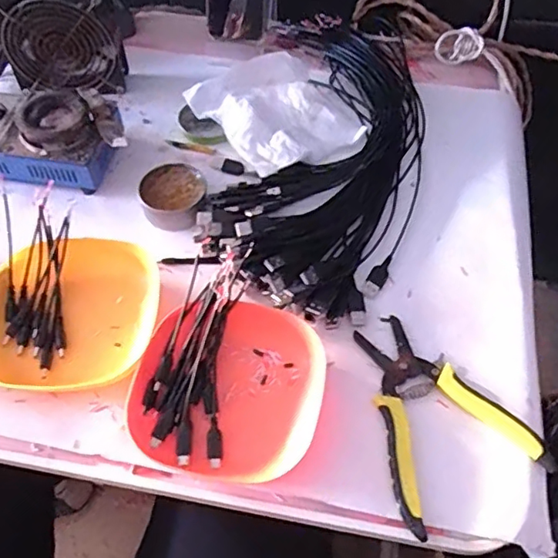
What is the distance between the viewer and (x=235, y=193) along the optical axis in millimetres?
546

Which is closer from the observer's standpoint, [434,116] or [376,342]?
[376,342]

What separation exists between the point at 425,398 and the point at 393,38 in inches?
18.54

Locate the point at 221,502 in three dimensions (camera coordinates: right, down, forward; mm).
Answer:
(-42, 161, 406)

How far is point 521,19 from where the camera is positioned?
2.155 ft

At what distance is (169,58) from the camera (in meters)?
0.692

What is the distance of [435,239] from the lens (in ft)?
1.741

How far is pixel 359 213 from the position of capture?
1.770ft

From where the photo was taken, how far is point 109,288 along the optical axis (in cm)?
49.0

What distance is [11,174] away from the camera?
54.5cm

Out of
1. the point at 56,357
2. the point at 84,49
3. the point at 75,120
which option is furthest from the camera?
the point at 84,49

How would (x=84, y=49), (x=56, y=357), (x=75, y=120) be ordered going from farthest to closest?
(x=84, y=49), (x=75, y=120), (x=56, y=357)

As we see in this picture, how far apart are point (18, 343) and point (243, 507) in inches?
8.92

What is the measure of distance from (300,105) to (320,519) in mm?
425

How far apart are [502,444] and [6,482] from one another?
1.234 ft

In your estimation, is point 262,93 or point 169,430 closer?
point 169,430

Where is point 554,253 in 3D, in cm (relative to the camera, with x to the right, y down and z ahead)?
(48.1, -4.5, 97.9)

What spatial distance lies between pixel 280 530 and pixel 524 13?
2.034 ft

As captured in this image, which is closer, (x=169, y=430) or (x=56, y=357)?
(x=169, y=430)

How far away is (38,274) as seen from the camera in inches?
18.96

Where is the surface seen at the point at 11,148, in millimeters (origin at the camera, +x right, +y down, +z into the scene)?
(-259, -127, 543)

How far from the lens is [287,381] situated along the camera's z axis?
1.472 feet

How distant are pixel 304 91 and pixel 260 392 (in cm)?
35.4
